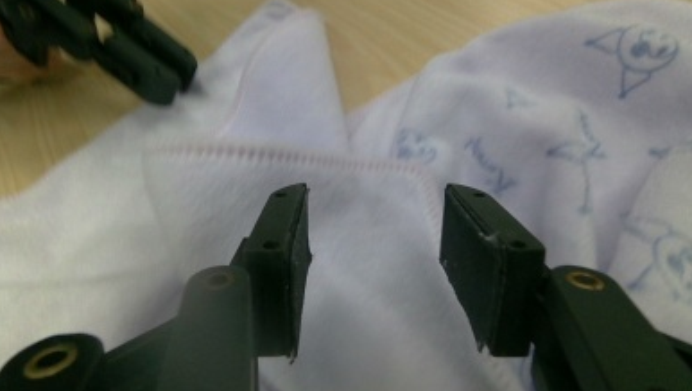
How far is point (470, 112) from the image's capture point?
0.180 m

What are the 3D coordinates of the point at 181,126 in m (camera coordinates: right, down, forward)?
(-0.097, -0.041, 0.229)

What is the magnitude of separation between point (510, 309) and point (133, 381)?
0.065 m

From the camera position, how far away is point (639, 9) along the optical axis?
7.82 inches

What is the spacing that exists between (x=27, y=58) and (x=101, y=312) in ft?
0.521

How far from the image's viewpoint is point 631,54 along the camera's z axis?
18.2 cm

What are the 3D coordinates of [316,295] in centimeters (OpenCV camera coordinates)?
(-1.2, 3.9, 15.5)

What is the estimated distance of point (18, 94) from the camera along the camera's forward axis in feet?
0.932

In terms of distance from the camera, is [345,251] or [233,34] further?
[233,34]

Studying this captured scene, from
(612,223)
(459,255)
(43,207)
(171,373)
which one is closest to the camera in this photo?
(171,373)

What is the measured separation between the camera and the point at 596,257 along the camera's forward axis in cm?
13.7

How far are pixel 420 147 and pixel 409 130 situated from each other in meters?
0.011

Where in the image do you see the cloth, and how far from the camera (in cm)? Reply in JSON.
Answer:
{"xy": [520, 112], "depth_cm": 17.1}

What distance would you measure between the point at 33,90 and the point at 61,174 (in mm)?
105

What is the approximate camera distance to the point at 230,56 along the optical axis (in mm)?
252

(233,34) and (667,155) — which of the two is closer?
(667,155)

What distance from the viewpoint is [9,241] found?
0.209 m

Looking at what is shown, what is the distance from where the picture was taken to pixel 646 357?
0.165ft
